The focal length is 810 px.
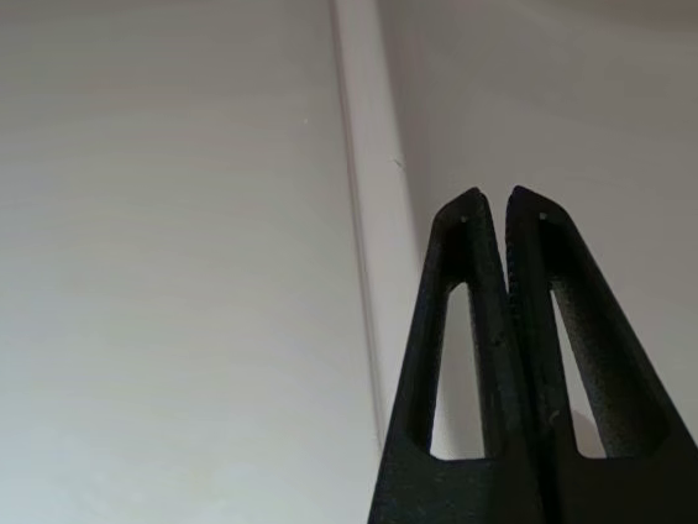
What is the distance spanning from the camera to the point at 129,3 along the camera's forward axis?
1.383ft

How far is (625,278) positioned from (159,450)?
8.08 inches

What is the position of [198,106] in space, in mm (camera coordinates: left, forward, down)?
(67, 368, -70)

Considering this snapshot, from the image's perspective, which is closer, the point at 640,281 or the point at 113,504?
the point at 113,504

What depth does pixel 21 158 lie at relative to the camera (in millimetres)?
361

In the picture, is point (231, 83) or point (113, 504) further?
point (231, 83)

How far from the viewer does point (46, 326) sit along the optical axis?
1.004ft

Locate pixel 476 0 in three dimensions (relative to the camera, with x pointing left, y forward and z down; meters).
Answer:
(-0.066, 0.407, -0.136)

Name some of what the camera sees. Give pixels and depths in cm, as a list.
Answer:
- counter (69, 231): 33.3 cm

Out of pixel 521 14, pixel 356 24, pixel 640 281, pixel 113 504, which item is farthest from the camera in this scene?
pixel 521 14

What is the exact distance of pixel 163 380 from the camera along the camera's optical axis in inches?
11.26

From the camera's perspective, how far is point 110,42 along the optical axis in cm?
40.3

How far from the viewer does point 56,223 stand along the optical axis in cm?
33.6

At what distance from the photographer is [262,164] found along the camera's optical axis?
34.0cm

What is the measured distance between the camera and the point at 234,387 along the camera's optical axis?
0.918 feet

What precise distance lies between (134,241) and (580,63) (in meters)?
0.245

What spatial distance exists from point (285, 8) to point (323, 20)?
0.074 ft

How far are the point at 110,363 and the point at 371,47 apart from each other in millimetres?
146
